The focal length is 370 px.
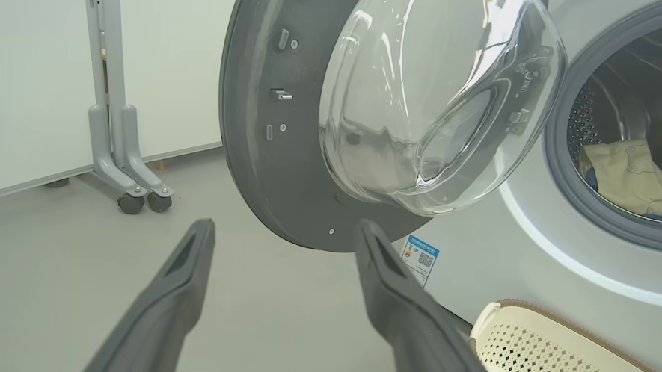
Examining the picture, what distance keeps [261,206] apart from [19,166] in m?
0.795

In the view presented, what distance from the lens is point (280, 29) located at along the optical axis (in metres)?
0.291

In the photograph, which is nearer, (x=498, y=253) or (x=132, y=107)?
(x=498, y=253)

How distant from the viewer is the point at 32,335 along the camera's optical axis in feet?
1.803

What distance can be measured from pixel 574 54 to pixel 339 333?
1.910ft

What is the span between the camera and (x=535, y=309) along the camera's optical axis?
2.123ft

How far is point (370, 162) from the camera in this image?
1.200ft

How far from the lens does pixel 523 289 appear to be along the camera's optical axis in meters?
0.664

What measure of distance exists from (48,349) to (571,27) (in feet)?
3.040

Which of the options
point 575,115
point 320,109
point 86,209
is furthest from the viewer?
point 86,209

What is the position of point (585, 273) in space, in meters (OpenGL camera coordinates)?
(0.386, -0.134, -0.601)

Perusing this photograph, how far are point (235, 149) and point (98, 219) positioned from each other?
28.05 inches

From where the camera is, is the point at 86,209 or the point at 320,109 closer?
the point at 320,109

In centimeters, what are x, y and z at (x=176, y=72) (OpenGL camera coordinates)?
(-42.5, 31.5, -95.0)

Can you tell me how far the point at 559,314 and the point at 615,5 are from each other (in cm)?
46.6

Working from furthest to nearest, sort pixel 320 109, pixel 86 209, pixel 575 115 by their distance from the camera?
pixel 86 209
pixel 575 115
pixel 320 109

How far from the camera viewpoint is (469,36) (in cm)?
34.1

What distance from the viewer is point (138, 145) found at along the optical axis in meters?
0.984

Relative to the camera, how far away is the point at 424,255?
2.538 ft

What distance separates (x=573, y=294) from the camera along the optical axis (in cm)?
61.5

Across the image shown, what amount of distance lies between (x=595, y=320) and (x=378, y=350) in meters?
0.340

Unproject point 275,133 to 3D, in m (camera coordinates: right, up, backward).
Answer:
(-0.051, 0.049, -0.336)

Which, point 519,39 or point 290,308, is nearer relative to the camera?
point 519,39
